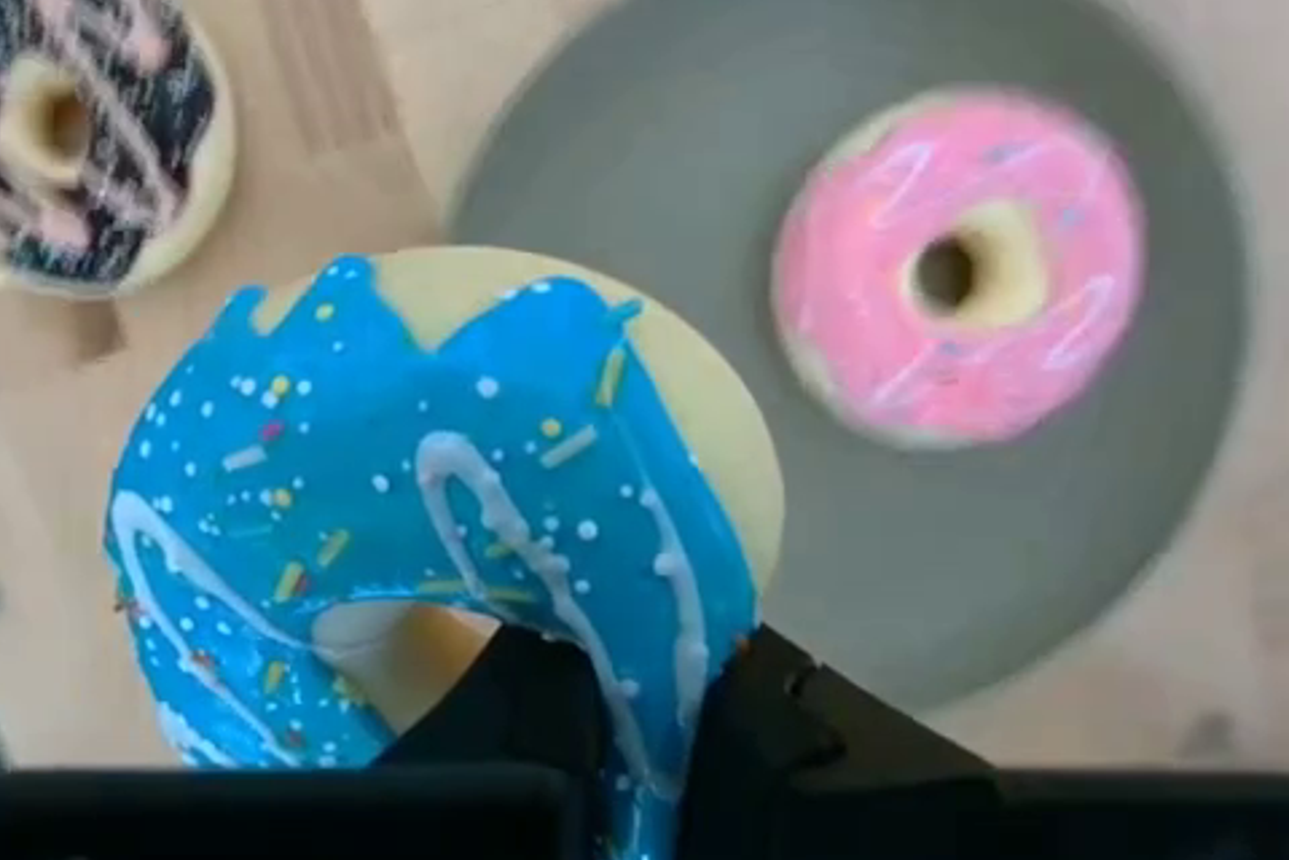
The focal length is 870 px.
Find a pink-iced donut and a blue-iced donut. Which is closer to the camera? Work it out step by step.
Pink-iced donut: at (965, 270), depth: about 21.5 cm
Blue-iced donut: at (447, 533), depth: about 8.3 cm
Comparison: 8.3 < 21.5
Closer: blue-iced donut
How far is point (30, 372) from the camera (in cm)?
24.9
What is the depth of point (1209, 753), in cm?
25.2
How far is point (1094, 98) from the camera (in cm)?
21.8
